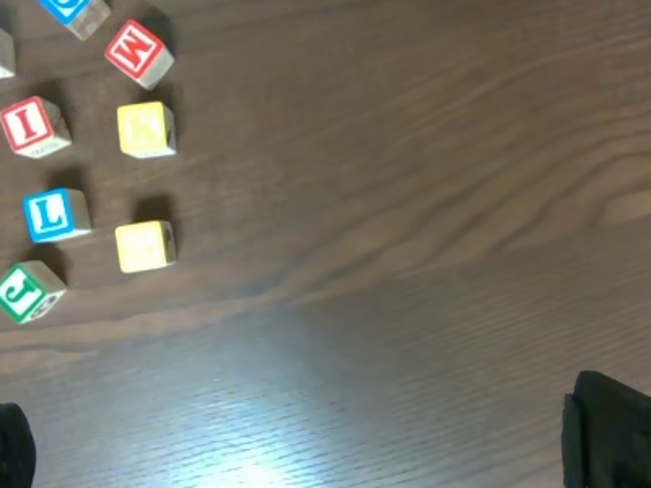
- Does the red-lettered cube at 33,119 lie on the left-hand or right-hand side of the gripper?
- For the red-lettered cube at 33,119, it's left.
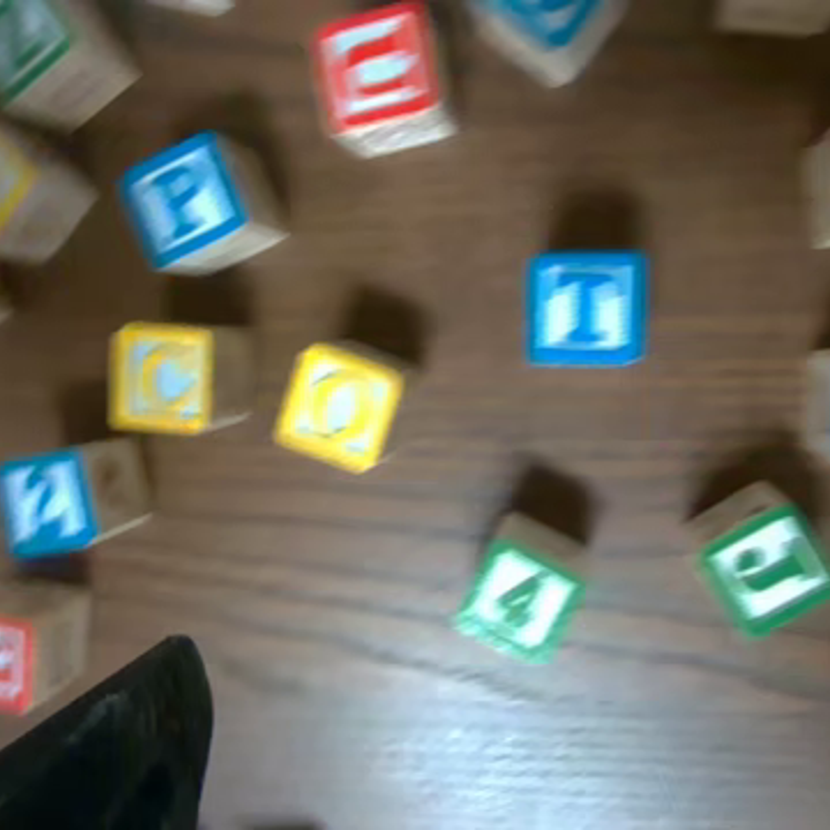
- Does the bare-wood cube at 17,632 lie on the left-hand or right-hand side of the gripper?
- For the bare-wood cube at 17,632, it's left.
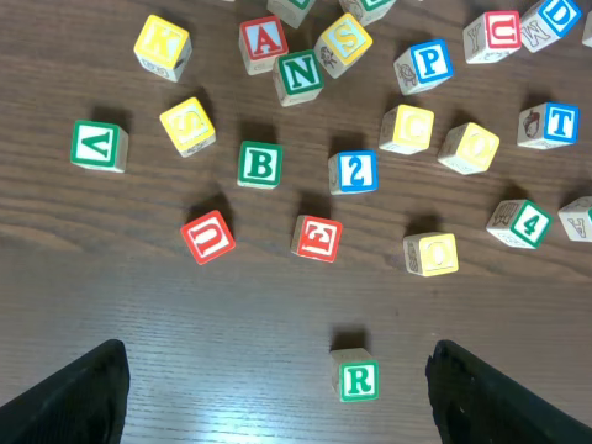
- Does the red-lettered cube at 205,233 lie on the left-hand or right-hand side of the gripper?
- For the red-lettered cube at 205,233, it's left.
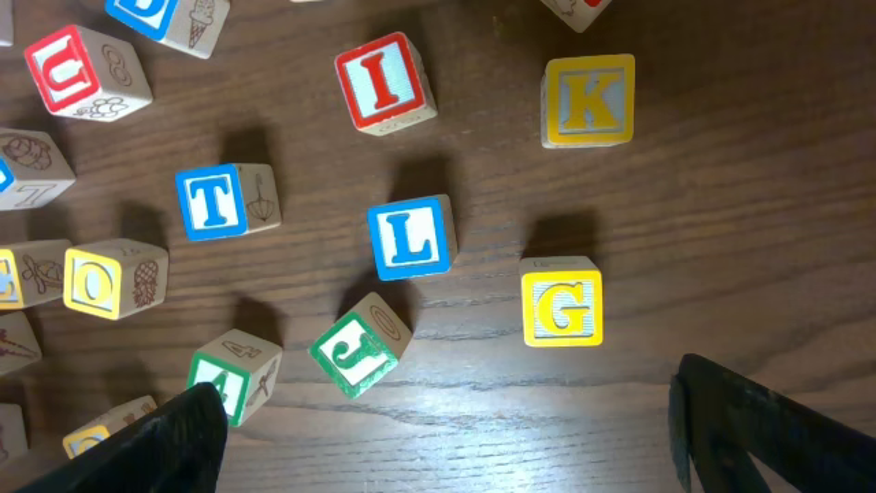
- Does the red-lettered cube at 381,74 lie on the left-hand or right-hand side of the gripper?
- For the red-lettered cube at 381,74, it's left.
